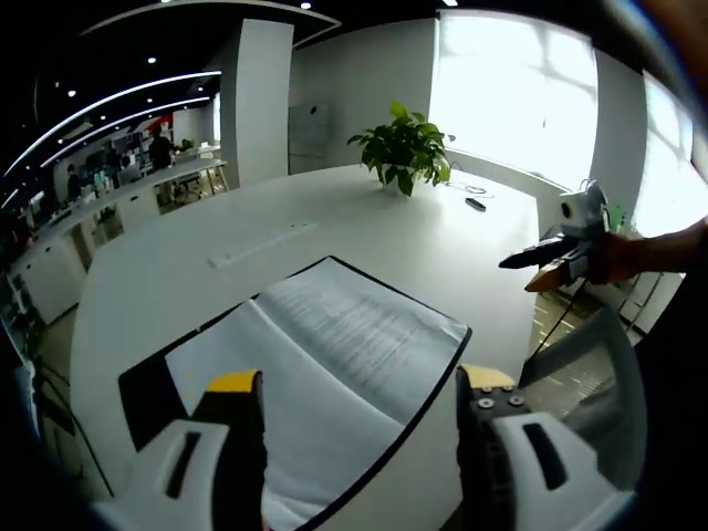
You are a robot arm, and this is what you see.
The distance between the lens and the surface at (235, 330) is 0.30 metres.
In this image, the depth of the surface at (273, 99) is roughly 2.15 metres.
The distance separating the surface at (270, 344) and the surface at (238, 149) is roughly 2.70 metres.
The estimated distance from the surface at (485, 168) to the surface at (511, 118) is 0.63 metres.
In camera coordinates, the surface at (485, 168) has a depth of 1.90 metres.
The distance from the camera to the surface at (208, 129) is 5.09 metres.
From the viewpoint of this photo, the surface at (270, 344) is 0.29 metres away.
